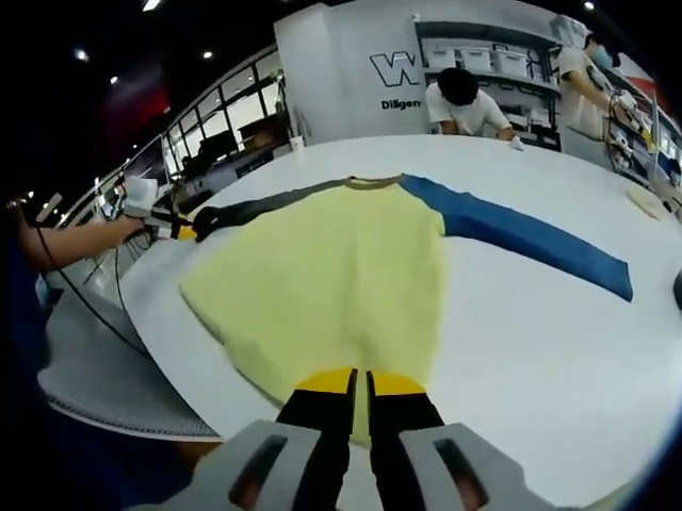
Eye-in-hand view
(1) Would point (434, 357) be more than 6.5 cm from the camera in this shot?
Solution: yes
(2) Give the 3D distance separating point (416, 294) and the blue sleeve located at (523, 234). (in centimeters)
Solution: 18 cm
